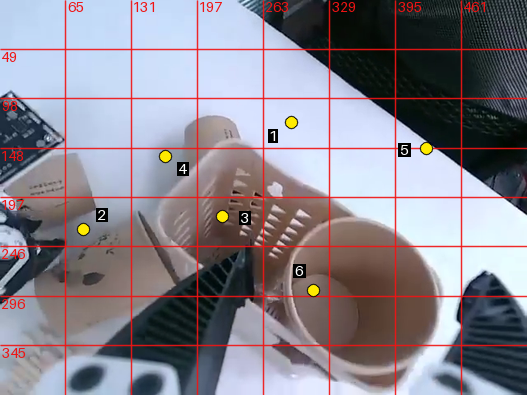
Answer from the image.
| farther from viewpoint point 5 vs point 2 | Point 5 |
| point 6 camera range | 0.31 meters |
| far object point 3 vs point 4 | Point 4 |
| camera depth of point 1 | 0.40 meters |
